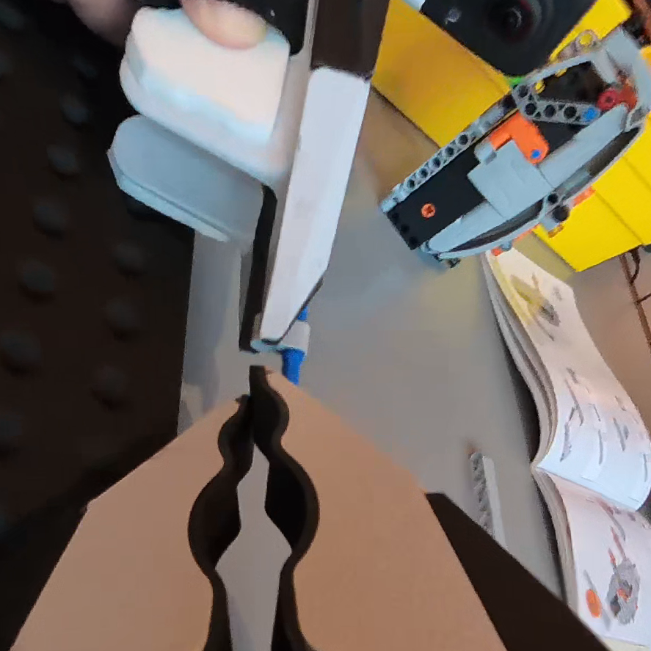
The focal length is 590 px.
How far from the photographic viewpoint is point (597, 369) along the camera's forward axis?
16.82 inches

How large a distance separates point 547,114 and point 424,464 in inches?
6.38

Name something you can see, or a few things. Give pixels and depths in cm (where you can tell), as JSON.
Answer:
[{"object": "small grey beam", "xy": [482, 489], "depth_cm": 27.6}, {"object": "grey table", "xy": [393, 348], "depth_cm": 28.8}, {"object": "open instruction booklet", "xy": [583, 425], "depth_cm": 34.9}, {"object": "blue pin", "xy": [292, 360]}]

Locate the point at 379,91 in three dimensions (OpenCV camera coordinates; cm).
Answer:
(3.0, -14.1, 42.2)

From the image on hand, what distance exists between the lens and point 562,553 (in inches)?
11.67

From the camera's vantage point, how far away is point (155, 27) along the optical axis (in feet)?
0.503

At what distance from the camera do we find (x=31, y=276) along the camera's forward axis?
14.5 cm

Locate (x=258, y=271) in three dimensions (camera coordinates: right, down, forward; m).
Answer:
(-0.020, -0.013, 0.170)

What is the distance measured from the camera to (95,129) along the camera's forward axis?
0.188 metres

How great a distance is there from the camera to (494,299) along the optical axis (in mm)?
395

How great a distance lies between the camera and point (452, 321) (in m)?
0.345

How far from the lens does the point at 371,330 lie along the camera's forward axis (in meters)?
0.283
